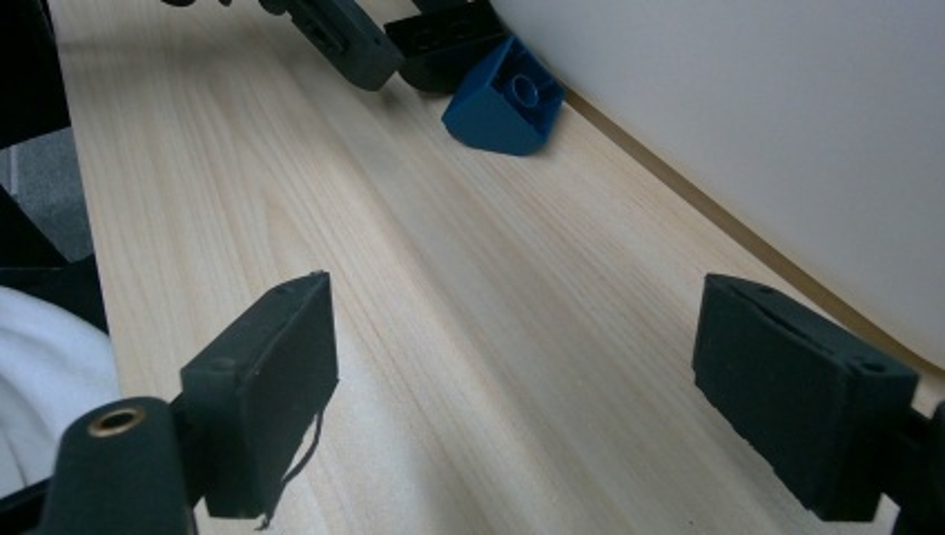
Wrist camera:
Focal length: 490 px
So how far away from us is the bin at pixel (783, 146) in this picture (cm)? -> roughly 12.5 cm
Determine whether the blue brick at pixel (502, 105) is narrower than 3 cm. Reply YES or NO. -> NO
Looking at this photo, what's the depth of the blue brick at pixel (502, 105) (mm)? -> roughly 173 mm
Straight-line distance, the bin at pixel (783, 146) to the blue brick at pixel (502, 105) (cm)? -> roughly 8.9 cm
